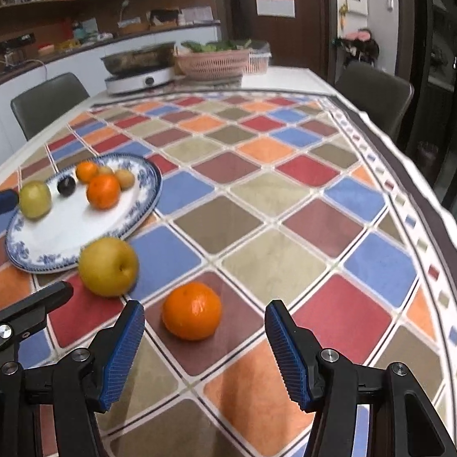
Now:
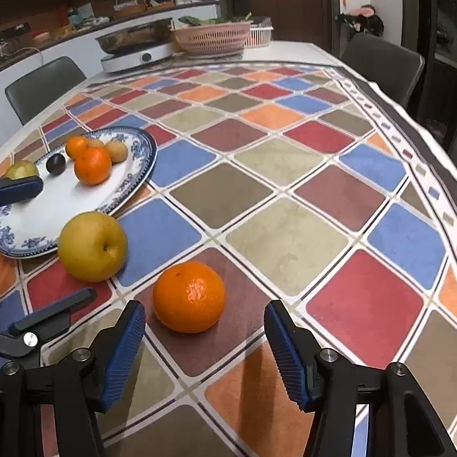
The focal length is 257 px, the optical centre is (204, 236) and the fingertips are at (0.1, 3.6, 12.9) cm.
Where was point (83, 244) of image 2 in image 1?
[103, 265]
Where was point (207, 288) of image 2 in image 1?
[207, 303]
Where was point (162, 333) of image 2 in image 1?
[169, 340]
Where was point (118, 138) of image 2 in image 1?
[125, 165]
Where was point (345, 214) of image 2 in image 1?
[325, 243]
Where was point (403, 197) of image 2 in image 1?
[380, 226]
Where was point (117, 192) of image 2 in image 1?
[126, 218]
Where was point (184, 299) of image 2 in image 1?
[189, 312]
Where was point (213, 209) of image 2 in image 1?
[211, 237]
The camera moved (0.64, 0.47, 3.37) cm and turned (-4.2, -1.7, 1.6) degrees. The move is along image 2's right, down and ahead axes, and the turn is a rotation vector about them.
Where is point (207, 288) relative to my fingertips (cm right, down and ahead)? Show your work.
Same point in image 1: (207, 303)
Lens distortion: small
Without the rotation = (207, 303) rotated by (4.2, 1.7, -1.6) degrees = (216, 283)
Disparity in x = 216 − 207 = 9 px, too small to triangulate
Depth ≈ 12.5 cm
Right of the camera = (x − centre x) × depth ÷ focal length = (207 − 204) × 12.5 ÷ 257 = 0.1 cm
Down from the camera = (y − centre y) × depth ÷ focal length = (288 − 236) × 12.5 ÷ 257 = 2.5 cm
Offset = (right, down, depth) − fingertips = (0.1, 2.5, 12.5) − (0.1, 3.6, 12.9) = (0.0, -1.1, -0.4) cm
Would the fingertips close on that exact spot? maybe
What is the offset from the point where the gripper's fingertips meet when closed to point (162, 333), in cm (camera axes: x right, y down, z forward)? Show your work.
Same point in image 1: (169, 340)
Lens distortion: small
Without the rotation = (169, 340) rotated by (4.2, 1.7, -1.6) degrees = (180, 319)
Disparity in x = 180 − 162 = 18 px
Pixels from centre = 180 − 204 = -24 px
Depth = (focal length × move right − pixels from centre × move ahead) ÷ disparity = (257 × 0.64 − (-24) × 3.37) ÷ 18 = (164.48 − (-80.88)) ÷ 18 = 245.36 ÷ 18 = 13.6 cm
Right of the camera ≈ -2.4 cm
Down from the camera ≈ 5.5 cm
Offset = (right, down, depth) − fingertips = (-2.4, 5.5, 13.6) − (0.1, 3.6, 12.9) = (-2.5, 1.9, 0.7) cm
Would the fingertips close on that exact spot? no
